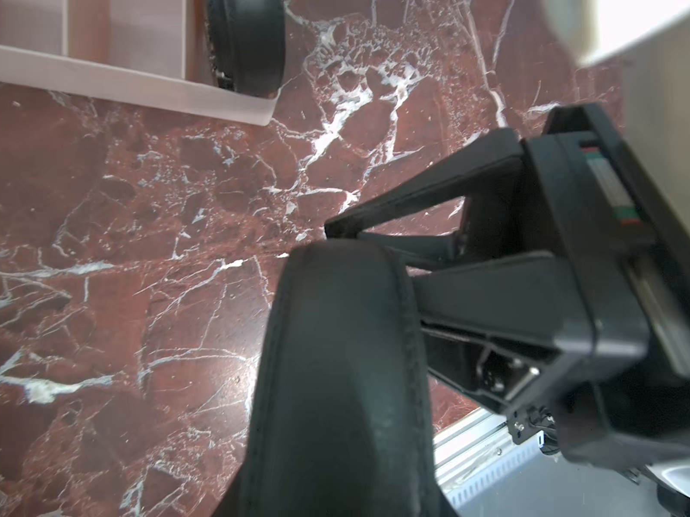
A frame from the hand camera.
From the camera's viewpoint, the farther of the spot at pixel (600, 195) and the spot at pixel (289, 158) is the spot at pixel (289, 158).
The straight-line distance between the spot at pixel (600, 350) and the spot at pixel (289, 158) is 29.8 centimeters.
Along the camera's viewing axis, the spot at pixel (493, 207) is 11.9 centimeters out.
